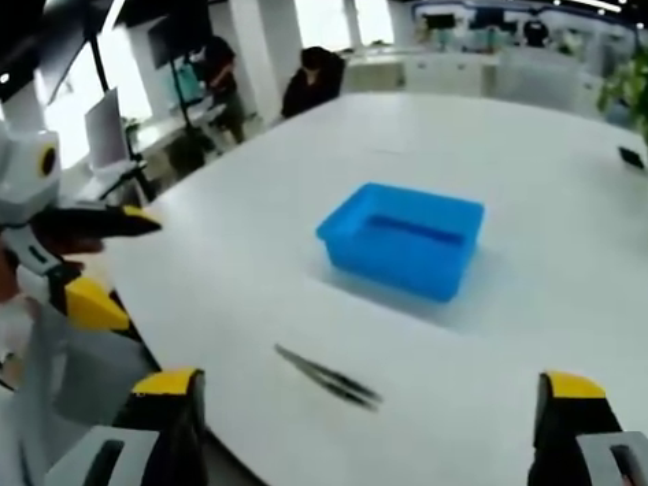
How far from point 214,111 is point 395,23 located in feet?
15.93

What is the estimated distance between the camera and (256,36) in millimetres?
3314

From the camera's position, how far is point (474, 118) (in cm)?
68.6

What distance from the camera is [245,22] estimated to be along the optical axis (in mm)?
3219

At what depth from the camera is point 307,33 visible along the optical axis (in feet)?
13.97

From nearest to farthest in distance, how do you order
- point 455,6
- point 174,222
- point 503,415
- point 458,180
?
point 503,415 → point 458,180 → point 174,222 → point 455,6

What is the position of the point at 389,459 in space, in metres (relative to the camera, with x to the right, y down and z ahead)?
(0.044, 0.171, 0.178)

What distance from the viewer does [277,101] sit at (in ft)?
13.04

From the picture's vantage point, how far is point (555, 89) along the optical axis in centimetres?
94.1

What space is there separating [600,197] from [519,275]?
276mm

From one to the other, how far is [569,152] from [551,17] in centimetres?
533.2

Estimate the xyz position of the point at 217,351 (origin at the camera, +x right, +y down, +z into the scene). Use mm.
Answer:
(-125, 122, 300)

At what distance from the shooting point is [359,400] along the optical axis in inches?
8.87

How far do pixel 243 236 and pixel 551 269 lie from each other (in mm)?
450

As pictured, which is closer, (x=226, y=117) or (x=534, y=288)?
(x=534, y=288)

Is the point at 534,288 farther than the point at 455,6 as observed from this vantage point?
No

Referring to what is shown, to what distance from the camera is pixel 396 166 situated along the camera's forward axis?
1.764 ft

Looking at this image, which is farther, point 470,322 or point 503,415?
point 470,322

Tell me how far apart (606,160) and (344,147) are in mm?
639

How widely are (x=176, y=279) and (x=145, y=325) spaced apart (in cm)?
9.2

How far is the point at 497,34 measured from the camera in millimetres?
3490

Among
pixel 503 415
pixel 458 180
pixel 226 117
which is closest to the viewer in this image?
pixel 503 415

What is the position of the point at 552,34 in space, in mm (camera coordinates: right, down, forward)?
(3728, -3607, 2790)
